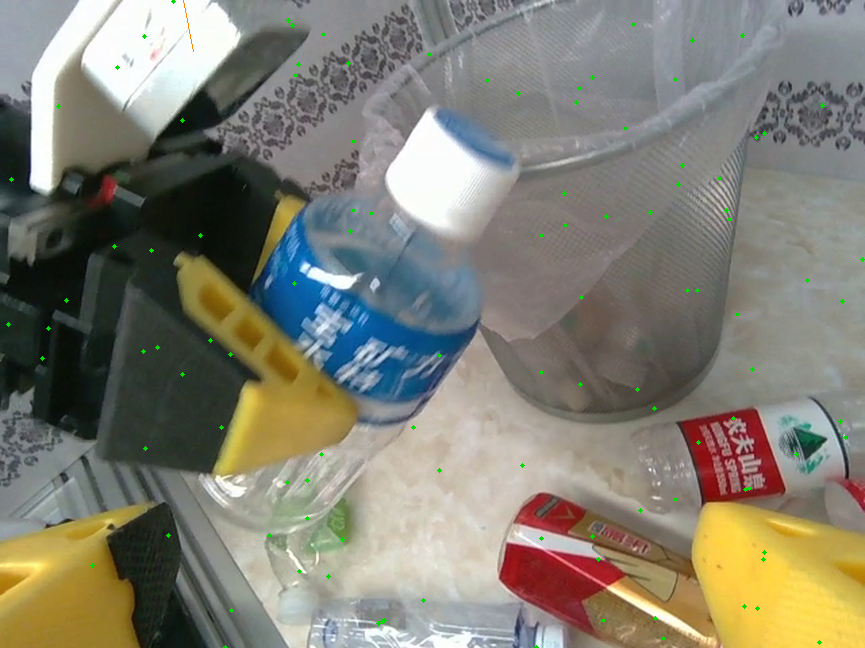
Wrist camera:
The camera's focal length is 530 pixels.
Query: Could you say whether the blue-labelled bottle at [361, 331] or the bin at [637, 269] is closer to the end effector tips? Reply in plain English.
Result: Closer one's the blue-labelled bottle.
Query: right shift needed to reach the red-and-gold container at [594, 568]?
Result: yes
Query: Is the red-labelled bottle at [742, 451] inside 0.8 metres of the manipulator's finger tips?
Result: yes
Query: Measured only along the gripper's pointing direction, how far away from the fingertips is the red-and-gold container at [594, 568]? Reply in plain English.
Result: Close to 0.160 metres.
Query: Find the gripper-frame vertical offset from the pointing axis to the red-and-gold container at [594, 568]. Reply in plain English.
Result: That's 0.201 metres down, gripper frame.
